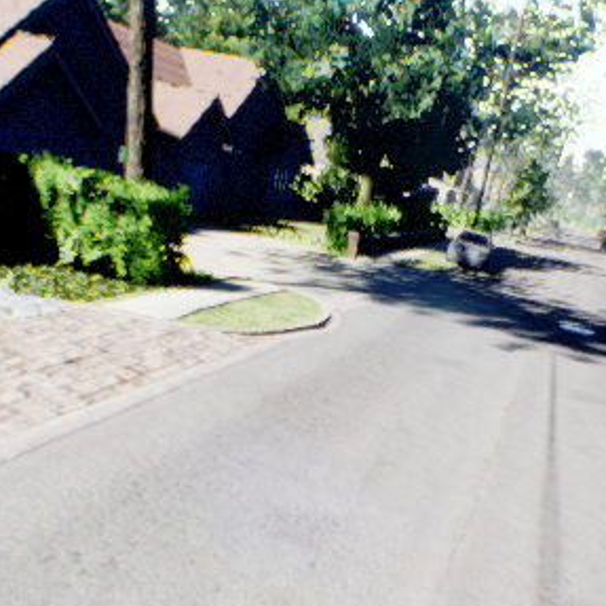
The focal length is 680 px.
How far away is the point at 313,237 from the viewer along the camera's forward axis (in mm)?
33108

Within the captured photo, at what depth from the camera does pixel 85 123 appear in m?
25.7

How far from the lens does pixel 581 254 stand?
60950 mm

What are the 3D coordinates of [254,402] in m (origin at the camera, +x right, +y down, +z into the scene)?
(-0.66, 1.43, 9.46)

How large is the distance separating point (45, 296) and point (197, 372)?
4.64m

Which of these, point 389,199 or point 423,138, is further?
point 389,199

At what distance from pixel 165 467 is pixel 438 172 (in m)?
33.4

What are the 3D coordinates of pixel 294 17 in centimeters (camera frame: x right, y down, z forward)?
(-20, -1353, 3546)

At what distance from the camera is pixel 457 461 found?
27.8ft

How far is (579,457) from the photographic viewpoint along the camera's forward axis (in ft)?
30.4

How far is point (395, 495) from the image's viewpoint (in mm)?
7245

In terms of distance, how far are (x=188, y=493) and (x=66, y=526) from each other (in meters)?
1.25

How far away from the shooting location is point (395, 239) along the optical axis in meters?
33.3

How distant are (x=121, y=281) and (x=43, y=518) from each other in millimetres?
10344

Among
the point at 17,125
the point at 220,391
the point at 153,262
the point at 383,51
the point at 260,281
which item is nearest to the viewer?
the point at 220,391

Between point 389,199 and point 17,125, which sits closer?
point 17,125

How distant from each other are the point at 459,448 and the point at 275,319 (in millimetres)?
6252

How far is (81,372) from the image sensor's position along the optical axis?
9497 millimetres

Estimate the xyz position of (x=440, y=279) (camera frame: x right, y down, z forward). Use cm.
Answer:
(532, -77, 2588)

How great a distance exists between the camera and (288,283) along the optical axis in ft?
62.5

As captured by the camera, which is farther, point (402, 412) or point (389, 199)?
point (389, 199)

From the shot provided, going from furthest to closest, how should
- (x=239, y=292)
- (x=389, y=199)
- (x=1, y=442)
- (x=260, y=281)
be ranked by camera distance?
(x=389, y=199)
(x=260, y=281)
(x=239, y=292)
(x=1, y=442)

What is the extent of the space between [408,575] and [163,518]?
2292 millimetres
